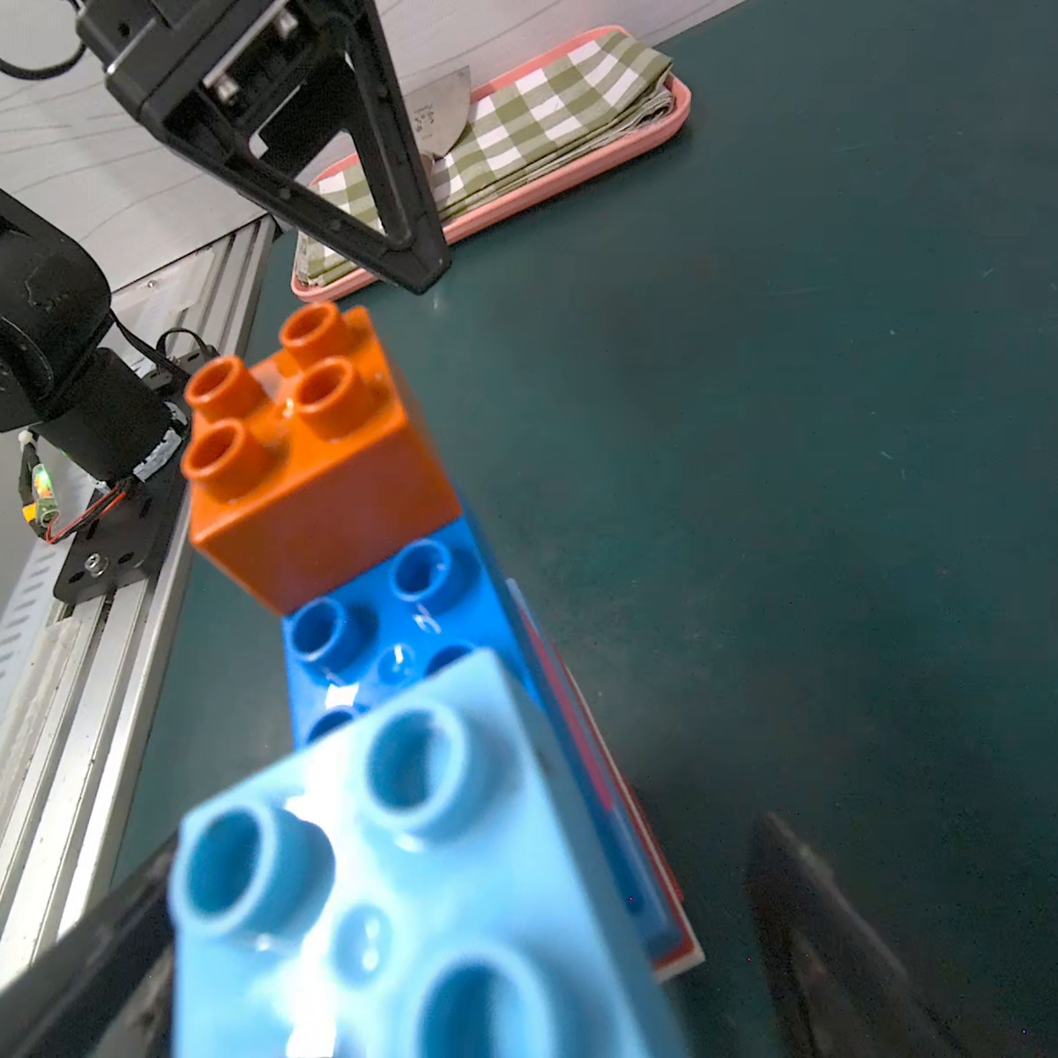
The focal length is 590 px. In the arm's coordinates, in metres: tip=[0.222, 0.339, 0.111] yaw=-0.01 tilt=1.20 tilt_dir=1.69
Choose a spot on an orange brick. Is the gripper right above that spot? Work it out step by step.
Orange brick: pixel (311, 465)
Where the gripper would land: (464, 860)
Error right in the image: about -0.003 m
Error up in the image: about 0.032 m
Image right, in the arm's axes = (cos(yaw), sin(yaw)) = (cos(-0.01), sin(-0.01)) = (1.000, -0.010)
Image up, in the arm's axes = (-sin(yaw), cos(yaw)) = (0.010, 1.000)
Move = error right * image right + error up * image up = -0.003 * (1.000, -0.010) + 0.032 * (0.010, 1.000) = (-0.003, 0.032) m
New position = tip + move = (0.222, 0.339) + (-0.003, 0.032) = (0.219, 0.371) m
Length of the move = sqrt((-0.003)^2 + 0.032^2) = 0.032 m
Lined up (within 0.02 m)? 0.032 >= 0.02, so no
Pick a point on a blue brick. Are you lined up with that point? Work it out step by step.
Blue brick: pixel (388, 607)
Where the gripper would land: (464, 860)
Error right in the image: about 0.002 m
Error up in the image: about 0.022 m
Image right, in the arm's axes = (cos(yaw), sin(yaw)) = (cos(-0.01), sin(-0.01)) = (1.000, -0.010)
Image up, in the arm's axes = (-sin(yaw), cos(yaw)) = (0.010, 1.000)
Move = error right * image right + error up * image up = 0.002 * (1.000, -0.010) + 0.022 * (0.010, 1.000) = (0.002, 0.022) m
New position = tip + move = (0.222, 0.339) + (0.002, 0.022) = (0.224, 0.361) m
Length of the move = sqrt(0.002^2 + 0.022^2) = 0.022 m
Lined up (within 0.02 m)? 0.022 >= 0.02, so no
